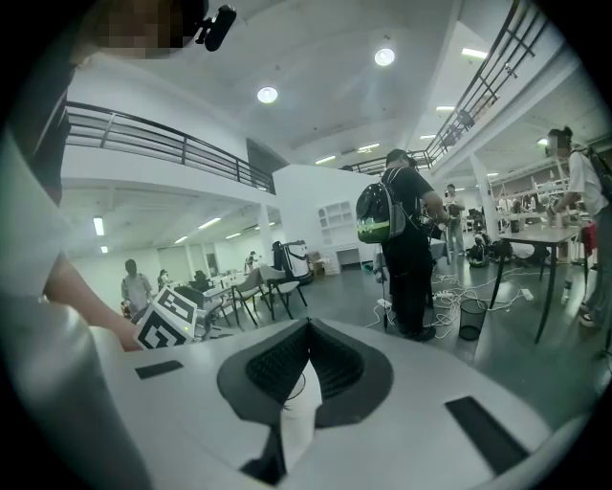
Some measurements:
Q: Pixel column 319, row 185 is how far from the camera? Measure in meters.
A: That's 5.132 m.
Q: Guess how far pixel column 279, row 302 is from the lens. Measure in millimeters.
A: 3398 mm or so.
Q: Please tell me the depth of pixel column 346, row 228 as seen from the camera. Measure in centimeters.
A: The depth is 490.7 cm.
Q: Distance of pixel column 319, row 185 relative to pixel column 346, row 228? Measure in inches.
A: Looks like 74.7 in.
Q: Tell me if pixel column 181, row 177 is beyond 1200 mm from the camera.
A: yes
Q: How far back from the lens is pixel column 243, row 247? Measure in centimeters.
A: Maybe 933.4 cm.
